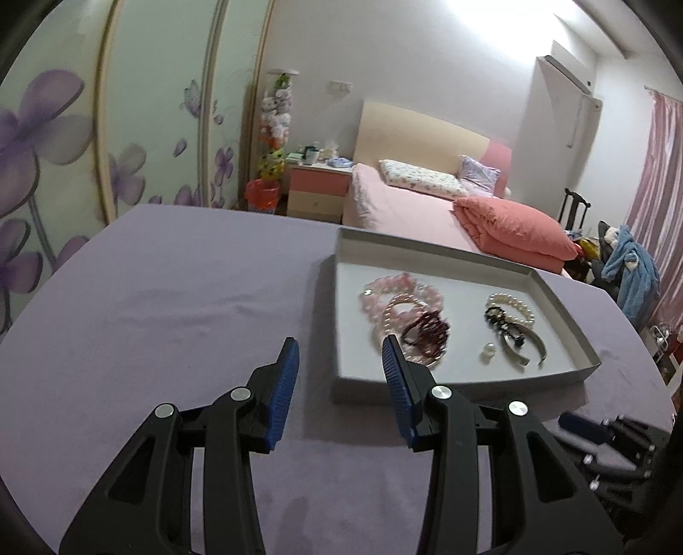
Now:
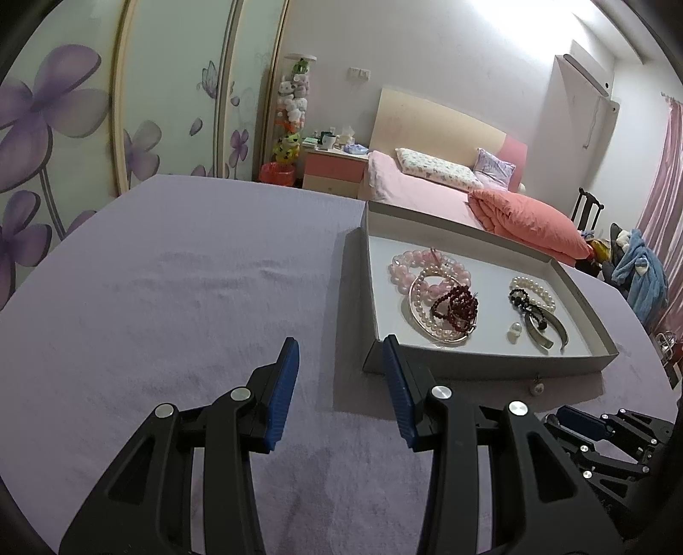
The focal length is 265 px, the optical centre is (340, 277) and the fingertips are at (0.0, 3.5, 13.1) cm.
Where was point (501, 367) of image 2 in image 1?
[472, 390]
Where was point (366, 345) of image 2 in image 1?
[335, 377]
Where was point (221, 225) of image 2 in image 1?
[198, 260]
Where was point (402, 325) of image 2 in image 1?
[371, 355]
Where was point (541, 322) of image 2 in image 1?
[517, 339]
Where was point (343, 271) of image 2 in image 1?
[315, 303]
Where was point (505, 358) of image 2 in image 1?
[475, 383]
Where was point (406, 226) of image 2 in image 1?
[378, 251]
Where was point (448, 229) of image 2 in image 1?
[422, 250]
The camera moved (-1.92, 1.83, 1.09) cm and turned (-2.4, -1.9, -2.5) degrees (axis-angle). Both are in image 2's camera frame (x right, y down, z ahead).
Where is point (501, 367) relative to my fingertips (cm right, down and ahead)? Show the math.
Same point in image 1: (472, 390)
Lens distortion: too large to triangulate
Estimated depth ≈ 16.0 cm
Right of the camera ≈ 11.9 cm
Down from the camera ≈ 6.6 cm
From the fingertips = (right, down, depth) − fingertips = (11.9, 6.6, 16.0) − (0.0, 3.5, 13.1) = (11.9, 3.1, 2.9) cm
Would the fingertips close on that exact spot? no
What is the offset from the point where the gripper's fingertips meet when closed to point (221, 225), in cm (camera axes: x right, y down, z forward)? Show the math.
Same point in image 1: (198, 260)
Lens distortion: too large to triangulate
Estimated depth ≈ 27.0 cm
Right of the camera ≈ -13.2 cm
Down from the camera ≈ -5.9 cm
From the fingertips = (right, down, depth) − fingertips = (-13.2, -5.9, 27.0) − (0.0, 3.5, 13.1) = (-13.2, -9.4, 13.9) cm
Would the fingertips close on that exact spot? no
